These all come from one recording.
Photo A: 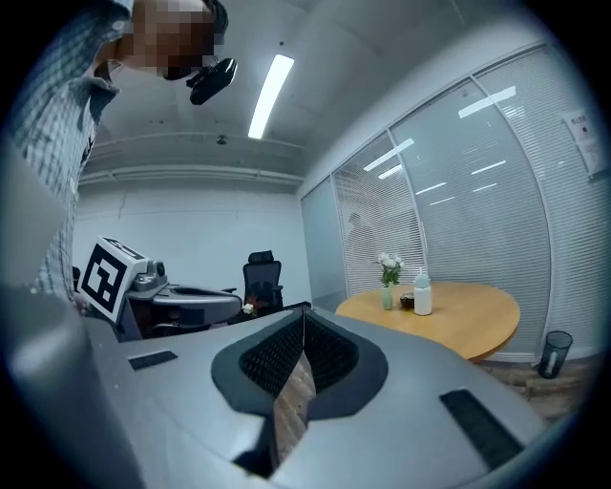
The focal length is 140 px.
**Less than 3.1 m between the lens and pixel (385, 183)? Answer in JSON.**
{"estimate": true}

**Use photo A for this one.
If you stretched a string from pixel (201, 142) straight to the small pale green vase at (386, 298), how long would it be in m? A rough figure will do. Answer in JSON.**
{"estimate_m": 3.4}

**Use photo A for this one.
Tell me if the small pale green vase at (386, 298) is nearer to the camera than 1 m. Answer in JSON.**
{"estimate": true}

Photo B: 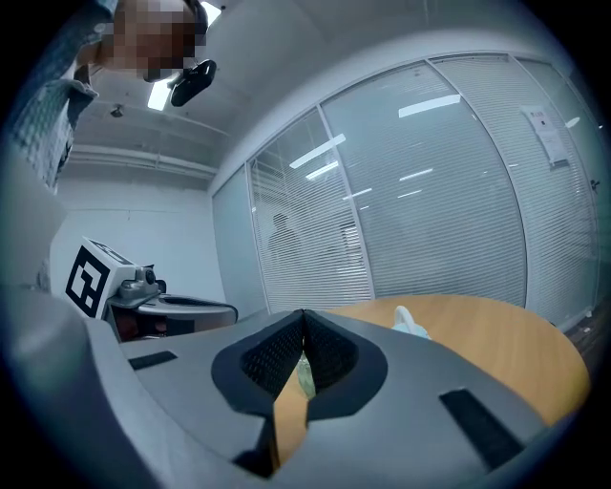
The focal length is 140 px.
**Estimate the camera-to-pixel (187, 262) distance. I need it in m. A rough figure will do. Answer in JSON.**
{"estimate_m": 1.8}

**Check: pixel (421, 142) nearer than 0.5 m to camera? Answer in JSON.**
{"estimate": false}

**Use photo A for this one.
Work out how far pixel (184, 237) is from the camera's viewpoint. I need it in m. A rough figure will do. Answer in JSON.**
{"estimate_m": 2.2}

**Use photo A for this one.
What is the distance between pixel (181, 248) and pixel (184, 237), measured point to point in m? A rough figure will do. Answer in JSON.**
{"estimate_m": 0.2}

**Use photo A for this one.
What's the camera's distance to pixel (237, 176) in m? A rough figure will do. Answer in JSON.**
{"estimate_m": 2.3}

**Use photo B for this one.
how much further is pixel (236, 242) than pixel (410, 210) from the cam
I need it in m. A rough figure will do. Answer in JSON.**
{"estimate_m": 1.0}

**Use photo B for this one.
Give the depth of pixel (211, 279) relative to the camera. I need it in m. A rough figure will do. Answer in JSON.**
{"estimate_m": 2.0}

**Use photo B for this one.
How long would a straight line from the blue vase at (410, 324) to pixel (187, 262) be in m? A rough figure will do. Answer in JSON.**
{"estimate_m": 2.5}

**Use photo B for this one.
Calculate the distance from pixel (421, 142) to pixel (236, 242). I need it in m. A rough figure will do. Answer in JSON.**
{"estimate_m": 2.1}

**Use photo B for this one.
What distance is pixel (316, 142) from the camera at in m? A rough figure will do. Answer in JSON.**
{"estimate_m": 1.1}

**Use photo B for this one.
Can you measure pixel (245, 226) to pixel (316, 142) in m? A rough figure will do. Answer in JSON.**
{"estimate_m": 1.2}

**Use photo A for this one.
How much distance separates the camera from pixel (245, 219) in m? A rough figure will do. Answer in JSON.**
{"estimate_m": 2.7}

